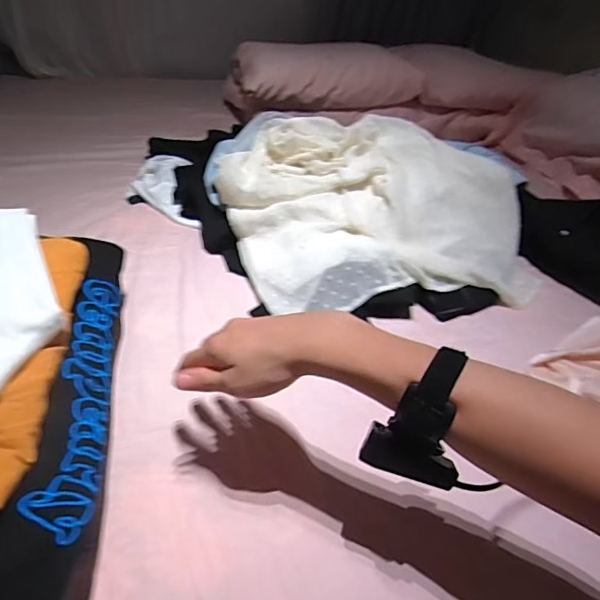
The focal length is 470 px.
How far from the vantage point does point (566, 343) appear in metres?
0.659

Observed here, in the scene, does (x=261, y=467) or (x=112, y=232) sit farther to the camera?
(x=112, y=232)

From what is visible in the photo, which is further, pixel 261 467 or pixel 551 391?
pixel 261 467

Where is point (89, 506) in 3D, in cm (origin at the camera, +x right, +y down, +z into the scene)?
(-15.6, 15.3, 35.2)

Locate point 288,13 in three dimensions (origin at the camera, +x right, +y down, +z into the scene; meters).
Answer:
(-0.046, -1.125, 1.861)

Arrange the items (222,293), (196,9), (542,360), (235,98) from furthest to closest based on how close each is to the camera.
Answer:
(196,9) → (235,98) → (222,293) → (542,360)

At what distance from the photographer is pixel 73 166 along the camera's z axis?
106.5cm

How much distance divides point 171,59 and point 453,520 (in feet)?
5.894

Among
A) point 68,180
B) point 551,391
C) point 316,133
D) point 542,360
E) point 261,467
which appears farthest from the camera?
point 68,180

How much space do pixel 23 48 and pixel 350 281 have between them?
1578mm

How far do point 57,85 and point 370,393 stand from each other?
1.785m

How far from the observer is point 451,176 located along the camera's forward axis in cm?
80.2

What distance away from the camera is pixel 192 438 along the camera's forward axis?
19.47 inches

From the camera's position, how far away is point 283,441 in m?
0.503

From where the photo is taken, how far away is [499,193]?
801 mm

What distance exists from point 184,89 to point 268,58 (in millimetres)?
509

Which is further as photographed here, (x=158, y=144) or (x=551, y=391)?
(x=158, y=144)

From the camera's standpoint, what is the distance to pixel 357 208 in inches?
29.61

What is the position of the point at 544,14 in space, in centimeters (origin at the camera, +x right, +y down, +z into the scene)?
(76.8, -89.5, 148.7)

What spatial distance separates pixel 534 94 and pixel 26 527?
1.412 metres

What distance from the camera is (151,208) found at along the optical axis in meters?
0.884

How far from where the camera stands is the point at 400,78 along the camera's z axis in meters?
1.277

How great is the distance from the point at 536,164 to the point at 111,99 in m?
1.321
